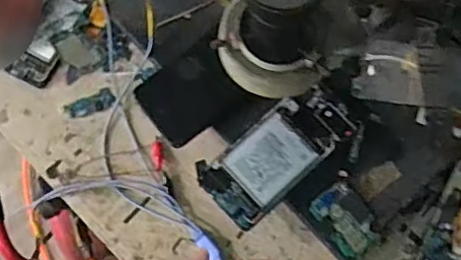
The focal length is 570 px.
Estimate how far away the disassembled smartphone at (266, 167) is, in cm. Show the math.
Opposite edges: (215, 203), (334, 97)
Actual span parallel to the image plane ≈ 15.7 cm
Span in the image = sqrt((334 - 215)^2 + (203 - 97)^2) = 159 px
Distance from the camera = focal length * actual span / span in the image = 570 * 15.7 / 159 = 56.3 cm
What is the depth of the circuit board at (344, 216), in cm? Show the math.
Opposite edges: (322, 191), (366, 251)
Actual span parallel to the image plane ≈ 7.4 cm
Span in the image = sqrt((366 - 322)^2 + (251 - 191)^2) = 74 px
Distance from the camera = focal length * actual span / span in the image = 570 * 7.4 / 74 = 57.0 cm
